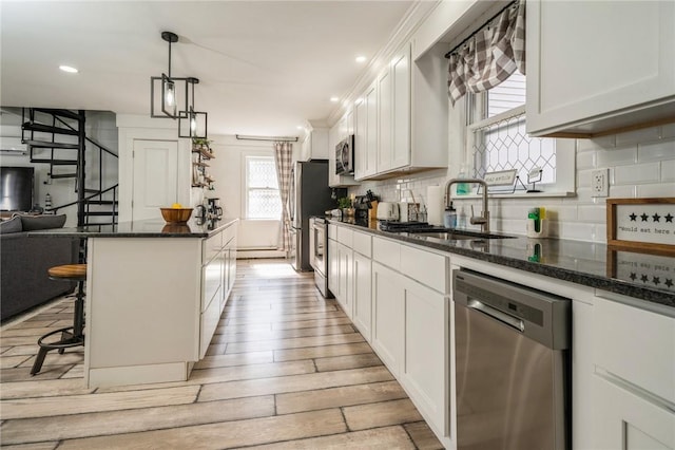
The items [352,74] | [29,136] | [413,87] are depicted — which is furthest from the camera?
[29,136]

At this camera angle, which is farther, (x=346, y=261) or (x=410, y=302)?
(x=346, y=261)

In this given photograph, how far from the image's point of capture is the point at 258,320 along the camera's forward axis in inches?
127

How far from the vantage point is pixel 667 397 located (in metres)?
0.64

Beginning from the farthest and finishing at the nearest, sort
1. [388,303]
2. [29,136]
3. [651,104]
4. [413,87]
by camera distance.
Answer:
1. [29,136]
2. [413,87]
3. [388,303]
4. [651,104]

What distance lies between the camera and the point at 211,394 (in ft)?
6.43

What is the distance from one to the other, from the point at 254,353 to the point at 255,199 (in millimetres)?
5133

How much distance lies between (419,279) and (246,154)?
621 cm

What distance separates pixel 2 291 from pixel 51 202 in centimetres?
391

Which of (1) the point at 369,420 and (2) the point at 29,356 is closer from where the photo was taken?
(1) the point at 369,420

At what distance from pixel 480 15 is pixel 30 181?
23.6 ft

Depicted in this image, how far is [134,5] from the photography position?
8.30 feet

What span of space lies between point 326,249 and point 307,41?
216 cm

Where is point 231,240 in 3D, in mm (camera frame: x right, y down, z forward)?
(-1234, 178, 4039)

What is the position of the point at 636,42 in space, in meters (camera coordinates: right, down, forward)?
(0.86, -0.52, 1.00)

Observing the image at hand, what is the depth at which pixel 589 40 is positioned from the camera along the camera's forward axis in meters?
1.13

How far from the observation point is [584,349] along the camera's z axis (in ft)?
2.72

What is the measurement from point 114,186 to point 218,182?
185 centimetres

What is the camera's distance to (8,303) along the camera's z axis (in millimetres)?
2988

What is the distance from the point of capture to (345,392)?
198cm

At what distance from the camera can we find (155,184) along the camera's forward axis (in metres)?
5.78

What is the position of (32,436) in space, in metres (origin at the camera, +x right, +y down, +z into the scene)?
(-1.40, 0.97, 1.59)
